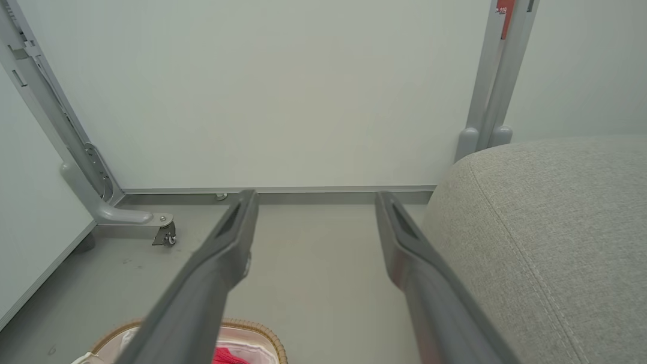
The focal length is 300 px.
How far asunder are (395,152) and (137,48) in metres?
0.618

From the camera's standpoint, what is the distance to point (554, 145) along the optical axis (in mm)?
375

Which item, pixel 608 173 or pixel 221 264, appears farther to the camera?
pixel 608 173

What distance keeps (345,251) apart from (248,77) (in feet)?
1.473

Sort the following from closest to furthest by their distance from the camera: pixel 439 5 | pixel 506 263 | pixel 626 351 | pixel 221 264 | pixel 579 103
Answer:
pixel 221 264
pixel 626 351
pixel 506 263
pixel 439 5
pixel 579 103

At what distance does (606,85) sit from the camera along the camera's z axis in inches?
22.77

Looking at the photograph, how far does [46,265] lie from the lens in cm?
59.4

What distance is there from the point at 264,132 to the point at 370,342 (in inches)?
19.17

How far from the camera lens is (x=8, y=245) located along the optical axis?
51.9cm

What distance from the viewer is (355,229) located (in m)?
0.751

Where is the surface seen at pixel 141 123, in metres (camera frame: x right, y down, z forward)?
(-0.453, -0.146, 0.698)

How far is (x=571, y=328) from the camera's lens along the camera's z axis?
217 mm

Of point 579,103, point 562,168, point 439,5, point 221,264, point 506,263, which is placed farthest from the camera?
point 579,103

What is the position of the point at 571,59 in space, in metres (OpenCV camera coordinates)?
(0.466, -0.231, 0.557)

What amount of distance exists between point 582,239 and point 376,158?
481 millimetres

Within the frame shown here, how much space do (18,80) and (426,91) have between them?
2.730 feet

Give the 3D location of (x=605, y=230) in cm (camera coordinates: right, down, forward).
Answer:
(24.0, 4.2, 25.7)

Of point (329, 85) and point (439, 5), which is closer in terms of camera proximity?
point (439, 5)

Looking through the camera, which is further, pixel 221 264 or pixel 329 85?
pixel 329 85

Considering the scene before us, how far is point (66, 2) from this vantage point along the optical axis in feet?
1.757

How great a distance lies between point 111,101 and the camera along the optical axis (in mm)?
667

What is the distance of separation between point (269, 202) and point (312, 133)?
279 millimetres

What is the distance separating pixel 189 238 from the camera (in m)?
0.764
